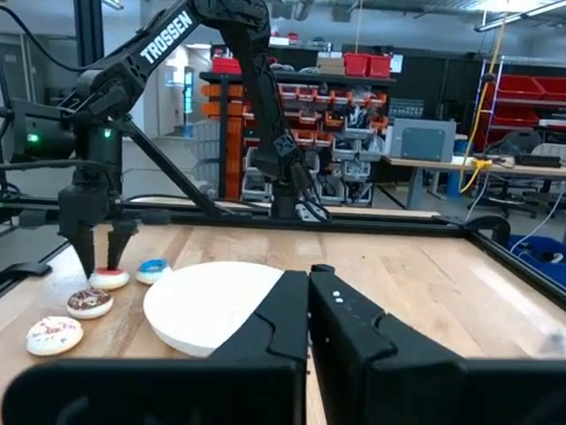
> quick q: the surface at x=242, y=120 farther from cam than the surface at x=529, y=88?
nope
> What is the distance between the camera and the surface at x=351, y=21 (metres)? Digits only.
3.74
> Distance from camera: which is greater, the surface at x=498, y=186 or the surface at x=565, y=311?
surface at x=498, y=186
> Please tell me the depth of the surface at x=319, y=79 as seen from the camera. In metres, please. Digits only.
2.03
